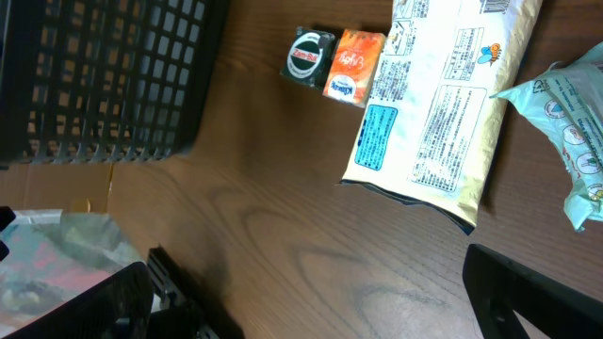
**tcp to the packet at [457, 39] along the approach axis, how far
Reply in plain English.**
Estimated 7.6 in.

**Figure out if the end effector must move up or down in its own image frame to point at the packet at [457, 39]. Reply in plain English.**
Camera frame says up.

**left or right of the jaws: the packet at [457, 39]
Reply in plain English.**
Right, as far as I can tell.

